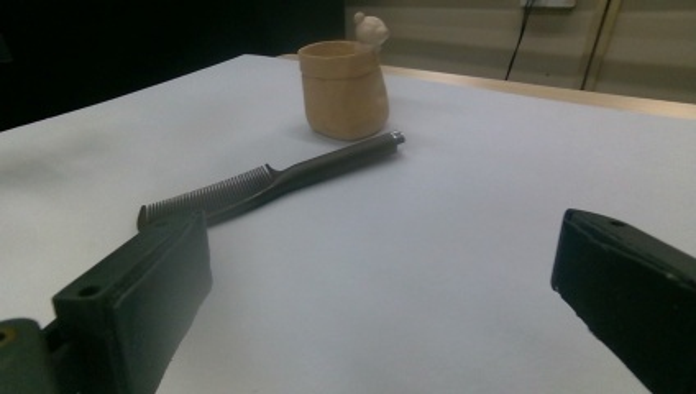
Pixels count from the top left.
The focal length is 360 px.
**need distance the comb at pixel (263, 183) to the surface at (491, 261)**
0.174m.

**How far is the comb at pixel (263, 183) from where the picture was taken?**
0.281m.

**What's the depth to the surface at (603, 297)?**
0.077m.

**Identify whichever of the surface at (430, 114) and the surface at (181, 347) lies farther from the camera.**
The surface at (430, 114).

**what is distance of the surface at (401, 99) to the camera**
0.420m.

